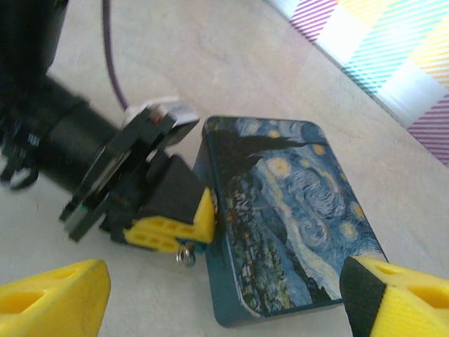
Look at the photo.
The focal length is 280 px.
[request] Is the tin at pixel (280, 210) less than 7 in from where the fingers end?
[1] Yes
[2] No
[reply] 1
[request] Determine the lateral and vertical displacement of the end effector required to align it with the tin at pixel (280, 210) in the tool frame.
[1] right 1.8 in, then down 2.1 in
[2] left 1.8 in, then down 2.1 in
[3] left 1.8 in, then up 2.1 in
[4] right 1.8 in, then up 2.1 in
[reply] 1
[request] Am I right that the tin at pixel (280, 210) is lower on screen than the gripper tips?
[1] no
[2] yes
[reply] 1
